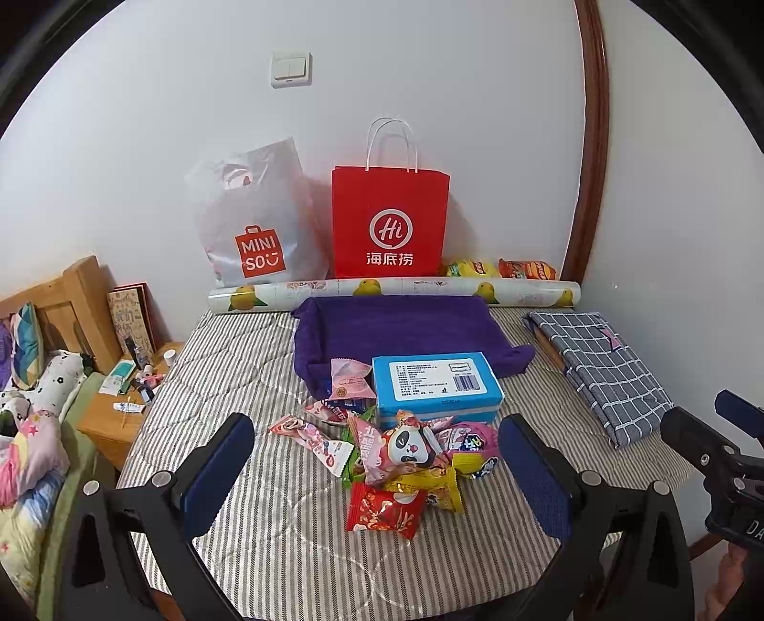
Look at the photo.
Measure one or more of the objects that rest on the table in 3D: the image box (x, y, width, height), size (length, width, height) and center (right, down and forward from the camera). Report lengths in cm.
- red snack packet: [346, 482, 80, 57]; [7.0, 3.8, 3.8]; [0.3, 19.4, 23.4] cm
- red snack packet: [348, 410, 101, 75]; [8.6, 5.1, 9.3]; [1.2, 14.6, 26.3] cm

